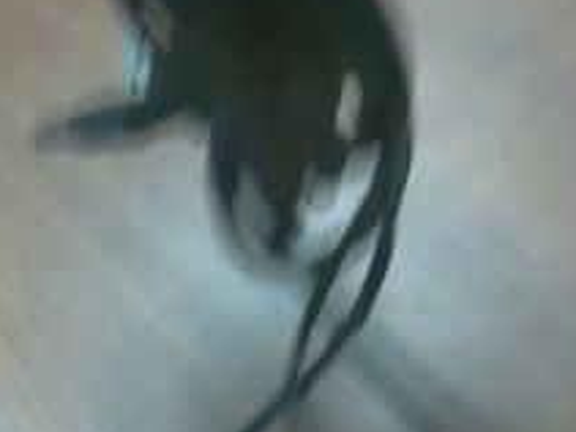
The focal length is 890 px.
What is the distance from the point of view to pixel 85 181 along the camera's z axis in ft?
1.06

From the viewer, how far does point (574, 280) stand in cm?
24.8

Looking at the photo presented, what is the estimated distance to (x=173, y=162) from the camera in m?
0.32

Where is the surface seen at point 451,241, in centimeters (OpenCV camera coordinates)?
(4.7, 0.8, 26.7)

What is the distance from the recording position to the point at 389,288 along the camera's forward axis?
26.4cm

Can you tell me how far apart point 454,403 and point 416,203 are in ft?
0.21

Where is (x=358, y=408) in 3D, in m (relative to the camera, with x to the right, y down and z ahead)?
(0.019, 0.053, 0.246)

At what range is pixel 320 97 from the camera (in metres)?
0.15

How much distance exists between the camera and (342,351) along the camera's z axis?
257 millimetres

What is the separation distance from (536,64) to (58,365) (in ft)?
0.60

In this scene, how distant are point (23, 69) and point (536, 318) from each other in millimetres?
239

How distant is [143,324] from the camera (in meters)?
0.28

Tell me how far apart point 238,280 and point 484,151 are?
0.09 meters

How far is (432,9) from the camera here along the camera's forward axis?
31.9 centimetres

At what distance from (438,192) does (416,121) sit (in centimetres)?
3.0

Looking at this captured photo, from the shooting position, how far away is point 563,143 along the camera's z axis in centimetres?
27.3

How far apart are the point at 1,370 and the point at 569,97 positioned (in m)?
0.20

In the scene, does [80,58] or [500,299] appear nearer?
[500,299]

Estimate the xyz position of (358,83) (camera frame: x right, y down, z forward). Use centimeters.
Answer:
(1.2, -2.3, 15.5)
